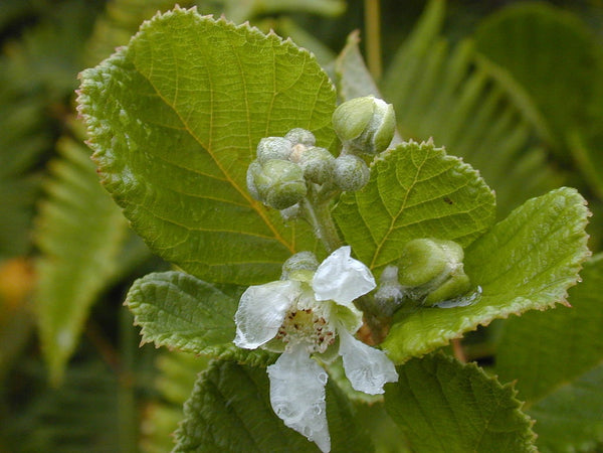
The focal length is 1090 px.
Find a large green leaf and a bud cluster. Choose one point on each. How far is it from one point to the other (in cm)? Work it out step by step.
Large green leaf: at (202, 139), depth ≈ 20.7 cm
Bud cluster: at (318, 164), depth ≈ 18.9 cm
Difference across the image ≈ 2.3 cm
Depth difference = 20.7 − 18.9 = 1.8 cm
Distance = √(difference across the image² + depth difference²) = √(2.3² + 1.8²) = 2.9 cm
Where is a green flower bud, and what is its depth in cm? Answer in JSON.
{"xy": [432, 271], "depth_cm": 19.1}
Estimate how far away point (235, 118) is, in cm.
20.6
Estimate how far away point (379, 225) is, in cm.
20.7
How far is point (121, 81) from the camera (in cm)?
19.9
